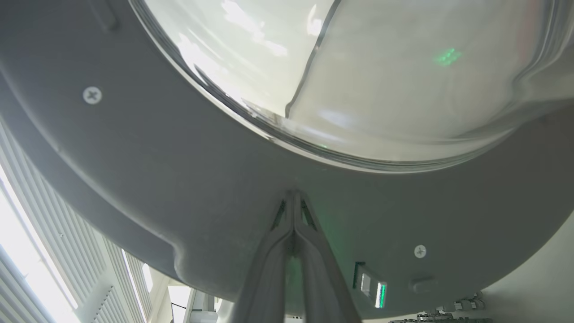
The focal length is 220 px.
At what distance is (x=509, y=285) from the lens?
0.362 metres
